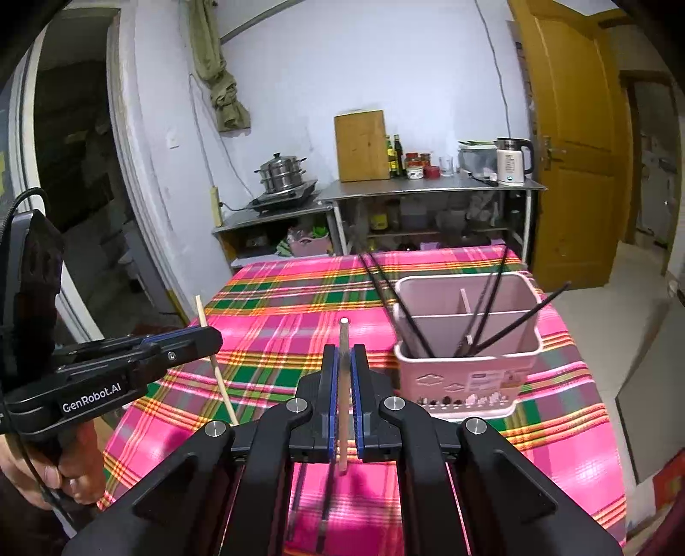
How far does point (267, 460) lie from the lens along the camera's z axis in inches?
2.13

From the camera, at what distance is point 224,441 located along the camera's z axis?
0.059 meters

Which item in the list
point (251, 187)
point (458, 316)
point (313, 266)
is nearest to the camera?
point (458, 316)

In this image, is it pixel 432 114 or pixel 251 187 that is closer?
pixel 432 114

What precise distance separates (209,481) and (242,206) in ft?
6.037

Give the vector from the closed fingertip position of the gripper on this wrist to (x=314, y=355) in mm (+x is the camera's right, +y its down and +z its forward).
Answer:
(-43, 69, 274)

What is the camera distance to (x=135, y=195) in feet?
3.268

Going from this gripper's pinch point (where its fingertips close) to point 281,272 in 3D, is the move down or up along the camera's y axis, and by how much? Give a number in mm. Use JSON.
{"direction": "up", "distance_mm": 75}

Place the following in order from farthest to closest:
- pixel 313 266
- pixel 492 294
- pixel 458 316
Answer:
pixel 313 266
pixel 458 316
pixel 492 294

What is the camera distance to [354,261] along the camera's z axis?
2.139 feet

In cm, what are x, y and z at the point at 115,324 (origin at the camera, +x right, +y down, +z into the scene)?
(-239.7, 39.7, 202.0)

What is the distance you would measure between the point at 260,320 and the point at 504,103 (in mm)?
1779

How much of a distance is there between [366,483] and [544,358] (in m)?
0.291

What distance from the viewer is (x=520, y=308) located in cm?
24.1

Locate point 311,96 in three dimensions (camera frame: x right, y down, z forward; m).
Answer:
(-0.189, -1.197, 1.332)

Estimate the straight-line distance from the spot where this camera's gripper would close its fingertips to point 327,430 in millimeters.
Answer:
60

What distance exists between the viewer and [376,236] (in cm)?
159.6

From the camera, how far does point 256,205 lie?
1326 millimetres

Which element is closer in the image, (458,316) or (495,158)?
(458,316)

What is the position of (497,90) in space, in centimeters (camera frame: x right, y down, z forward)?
(96.3, -121.3, 105.6)

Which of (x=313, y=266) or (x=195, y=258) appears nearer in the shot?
(x=313, y=266)

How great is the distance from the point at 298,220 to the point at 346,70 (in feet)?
3.315

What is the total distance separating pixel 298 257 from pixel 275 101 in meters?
1.068

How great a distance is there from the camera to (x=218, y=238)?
56.80 inches

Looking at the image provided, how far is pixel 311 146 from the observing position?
1518 mm

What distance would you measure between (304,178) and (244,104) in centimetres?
71.2

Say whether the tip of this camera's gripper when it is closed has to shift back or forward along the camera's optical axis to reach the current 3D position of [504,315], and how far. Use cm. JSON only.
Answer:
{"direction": "forward", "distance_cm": 9.8}
